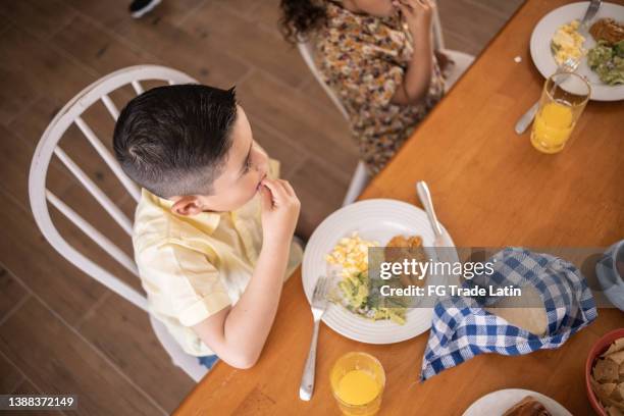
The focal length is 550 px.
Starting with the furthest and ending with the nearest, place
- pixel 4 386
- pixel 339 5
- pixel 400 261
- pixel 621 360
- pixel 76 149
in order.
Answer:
1. pixel 76 149
2. pixel 4 386
3. pixel 339 5
4. pixel 400 261
5. pixel 621 360

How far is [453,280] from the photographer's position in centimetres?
98

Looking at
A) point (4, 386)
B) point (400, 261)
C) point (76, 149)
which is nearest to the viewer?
point (400, 261)

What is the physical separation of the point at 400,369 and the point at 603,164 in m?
0.57

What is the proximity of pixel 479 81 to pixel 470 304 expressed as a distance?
567 millimetres

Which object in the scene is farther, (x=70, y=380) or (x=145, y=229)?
(x=70, y=380)

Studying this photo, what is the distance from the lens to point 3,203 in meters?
2.22

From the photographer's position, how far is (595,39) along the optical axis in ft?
3.94

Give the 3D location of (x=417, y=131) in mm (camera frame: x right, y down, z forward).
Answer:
(219, -160, 1149)

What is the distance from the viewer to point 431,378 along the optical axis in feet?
2.92

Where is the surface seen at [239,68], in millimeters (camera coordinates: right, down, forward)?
(-330, -631, 2508)

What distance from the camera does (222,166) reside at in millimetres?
910

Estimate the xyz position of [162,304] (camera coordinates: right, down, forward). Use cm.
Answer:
(-29, 19, 107)

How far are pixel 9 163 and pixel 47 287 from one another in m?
0.62

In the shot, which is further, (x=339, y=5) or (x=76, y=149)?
(x=76, y=149)

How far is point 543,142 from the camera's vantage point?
1082 mm

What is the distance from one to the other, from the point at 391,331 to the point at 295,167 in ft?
4.53

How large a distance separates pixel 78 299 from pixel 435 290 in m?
1.50

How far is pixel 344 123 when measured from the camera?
2334 millimetres

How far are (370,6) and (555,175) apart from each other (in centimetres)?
58

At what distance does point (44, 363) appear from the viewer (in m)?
1.90

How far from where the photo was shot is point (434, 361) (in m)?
0.89

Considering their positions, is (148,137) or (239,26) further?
(239,26)
